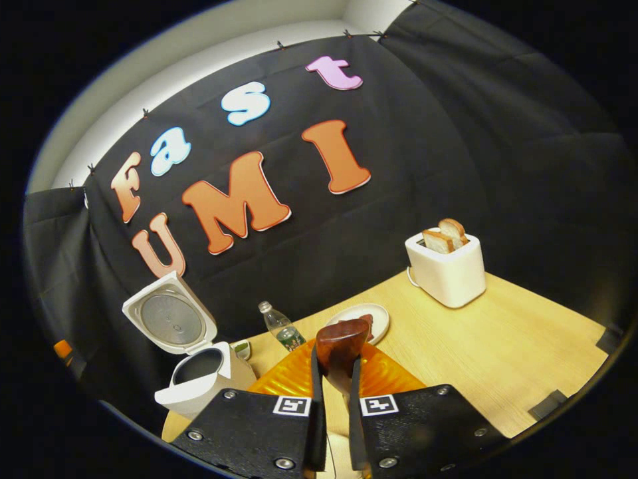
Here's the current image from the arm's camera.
Of the white plate seen at (354, 313) and the white toaster seen at (446, 269), the one sitting further away is the white plate.
The depth at the wooden spoon seen at (341, 350) is 9.2 centimeters.
Seen from the camera, the spot at (493, 265) lies at a depth of 74.2 centimeters.
The straight-line distance between the white plate seen at (354, 313) and the wooden spoon seen at (341, 350) is 55.0 centimeters.
From the viewpoint of this photo, the spot at (241, 92) is 64.5 centimeters away.
The camera sees the spot at (323, 338) at a depth of 9.6 centimeters.
The camera sees the spot at (234, 312) at a depth of 81.7 centimeters.
The spot at (282, 239) sits 76.1 centimeters from the camera.
